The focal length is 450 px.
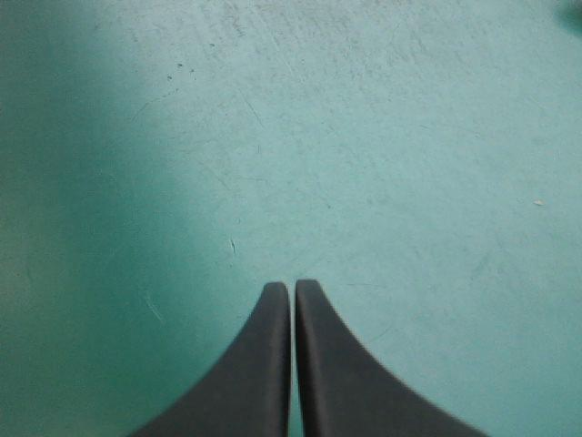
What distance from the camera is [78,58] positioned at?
0.335m

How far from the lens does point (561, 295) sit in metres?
0.249

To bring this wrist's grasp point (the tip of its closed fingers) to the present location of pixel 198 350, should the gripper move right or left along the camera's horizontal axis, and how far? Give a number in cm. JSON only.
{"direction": "left", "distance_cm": 4.8}

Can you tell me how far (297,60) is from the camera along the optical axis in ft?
1.089

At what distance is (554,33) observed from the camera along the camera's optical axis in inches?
13.45

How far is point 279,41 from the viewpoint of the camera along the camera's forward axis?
34.1 centimetres

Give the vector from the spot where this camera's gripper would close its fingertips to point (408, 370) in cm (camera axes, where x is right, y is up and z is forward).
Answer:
(6.0, -5.8, 11.1)

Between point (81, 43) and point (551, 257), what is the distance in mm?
350

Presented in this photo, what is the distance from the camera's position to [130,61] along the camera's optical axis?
33.3 cm

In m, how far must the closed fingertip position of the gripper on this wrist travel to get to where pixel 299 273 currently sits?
0.136

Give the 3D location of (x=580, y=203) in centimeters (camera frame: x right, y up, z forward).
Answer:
(17.8, -0.4, 27.6)

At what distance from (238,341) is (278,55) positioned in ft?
0.923

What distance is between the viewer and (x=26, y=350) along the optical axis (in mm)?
237

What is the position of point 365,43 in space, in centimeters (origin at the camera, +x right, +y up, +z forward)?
(5.8, 11.5, 33.9)

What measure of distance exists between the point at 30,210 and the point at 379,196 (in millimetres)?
213

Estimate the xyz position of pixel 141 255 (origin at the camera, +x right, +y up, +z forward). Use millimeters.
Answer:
(-85, -34, 261)

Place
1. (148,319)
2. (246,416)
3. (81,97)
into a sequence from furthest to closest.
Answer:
1. (81,97)
2. (148,319)
3. (246,416)

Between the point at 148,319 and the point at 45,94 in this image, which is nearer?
the point at 148,319

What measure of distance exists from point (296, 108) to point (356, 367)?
25.1 centimetres

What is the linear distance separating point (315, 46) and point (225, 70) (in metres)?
0.070

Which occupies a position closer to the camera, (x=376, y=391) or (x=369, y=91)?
(x=376, y=391)

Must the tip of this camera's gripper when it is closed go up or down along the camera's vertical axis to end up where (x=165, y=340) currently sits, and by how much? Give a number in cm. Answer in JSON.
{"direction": "down", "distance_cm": 4.5}

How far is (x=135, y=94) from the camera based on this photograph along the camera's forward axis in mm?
318

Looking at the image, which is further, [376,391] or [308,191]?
[308,191]

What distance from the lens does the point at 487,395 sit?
0.741ft

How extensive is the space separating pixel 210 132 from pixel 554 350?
0.236 meters

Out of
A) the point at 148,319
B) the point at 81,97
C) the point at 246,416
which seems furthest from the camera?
the point at 81,97
